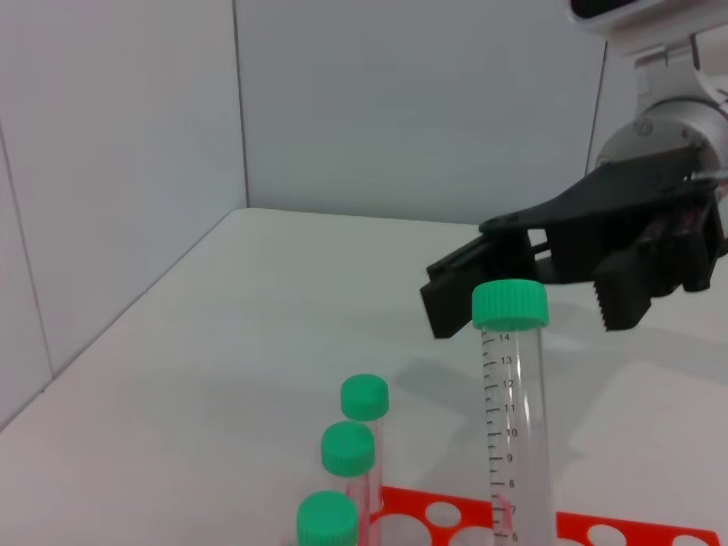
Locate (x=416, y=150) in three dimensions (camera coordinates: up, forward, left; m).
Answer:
(0.138, 0.762, -0.066)

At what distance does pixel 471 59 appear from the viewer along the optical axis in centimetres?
71.0

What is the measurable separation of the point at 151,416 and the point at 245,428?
63 mm

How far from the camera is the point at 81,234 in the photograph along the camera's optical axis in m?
0.512

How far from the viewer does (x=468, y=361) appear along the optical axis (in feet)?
1.724

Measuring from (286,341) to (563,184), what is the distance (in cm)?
37.7

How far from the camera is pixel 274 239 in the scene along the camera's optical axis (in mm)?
720

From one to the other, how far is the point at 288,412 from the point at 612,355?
255 millimetres

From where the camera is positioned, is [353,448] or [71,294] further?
[71,294]

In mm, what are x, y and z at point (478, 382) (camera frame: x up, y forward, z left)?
(-78, 502, -88)

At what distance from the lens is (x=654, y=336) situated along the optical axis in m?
0.565

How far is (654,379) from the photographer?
20.10 inches

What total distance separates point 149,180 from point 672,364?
44.8 cm

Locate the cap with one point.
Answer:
[510,304]

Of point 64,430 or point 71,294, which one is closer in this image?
point 64,430

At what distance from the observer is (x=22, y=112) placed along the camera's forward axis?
17.18 inches

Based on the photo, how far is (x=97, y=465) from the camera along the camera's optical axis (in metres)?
0.418

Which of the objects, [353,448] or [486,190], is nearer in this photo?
[353,448]
